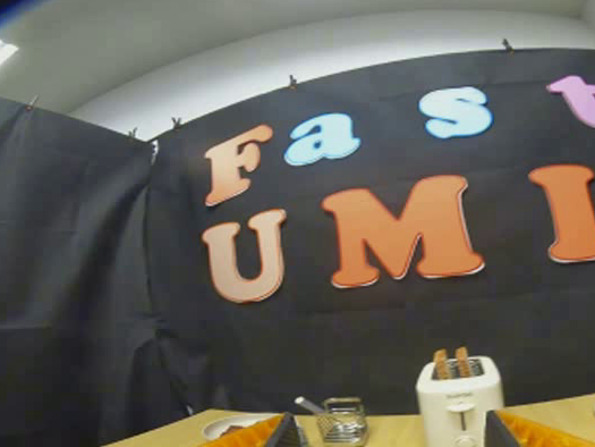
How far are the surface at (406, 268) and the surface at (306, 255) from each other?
Around 26.3 cm.
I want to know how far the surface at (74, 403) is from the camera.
Around 83.5 cm.
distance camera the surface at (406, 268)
Around 82.5 cm.
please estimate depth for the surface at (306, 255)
Around 95.6 cm.
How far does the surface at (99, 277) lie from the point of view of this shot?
Around 106.0 cm.
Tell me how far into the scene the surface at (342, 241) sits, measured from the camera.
Around 91.6 cm.
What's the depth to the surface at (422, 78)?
Around 92.7 cm.
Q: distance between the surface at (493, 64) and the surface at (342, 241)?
Around 71.1 cm.
